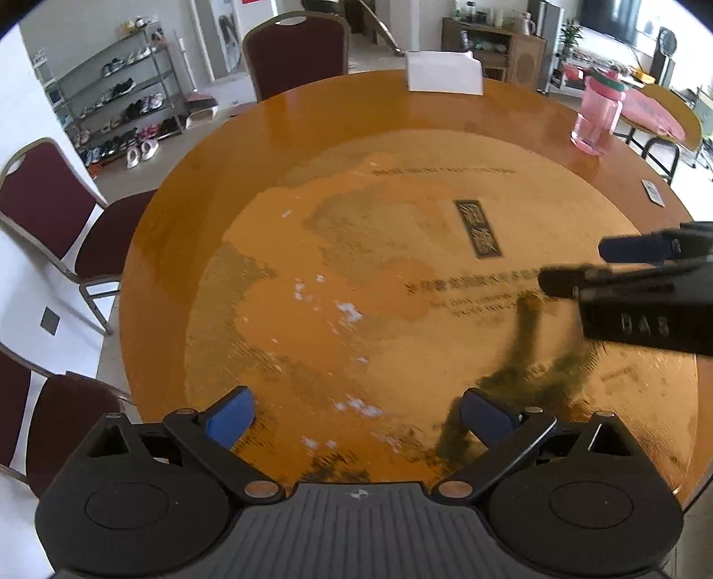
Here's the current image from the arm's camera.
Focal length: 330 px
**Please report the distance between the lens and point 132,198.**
1004 millimeters

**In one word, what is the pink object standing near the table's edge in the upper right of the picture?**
Bottle

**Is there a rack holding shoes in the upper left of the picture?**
Yes, there is.

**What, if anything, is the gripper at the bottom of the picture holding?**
The gripper at the bottom of the picture is not holding anything.

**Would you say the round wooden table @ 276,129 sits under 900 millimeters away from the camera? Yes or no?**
Yes

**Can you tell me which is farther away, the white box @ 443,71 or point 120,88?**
Point 120,88

